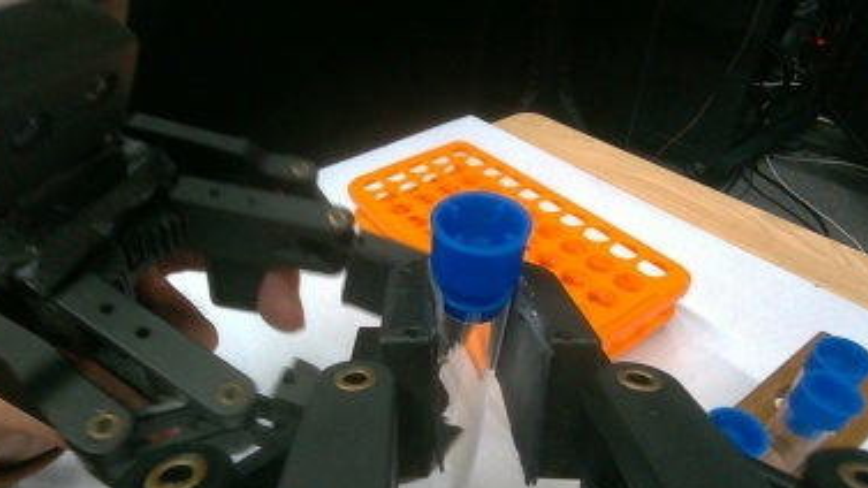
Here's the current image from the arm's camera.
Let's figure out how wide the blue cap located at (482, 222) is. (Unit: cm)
1.2 cm.
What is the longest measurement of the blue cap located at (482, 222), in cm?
1.9 cm.
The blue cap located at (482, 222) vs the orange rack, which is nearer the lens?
The blue cap.
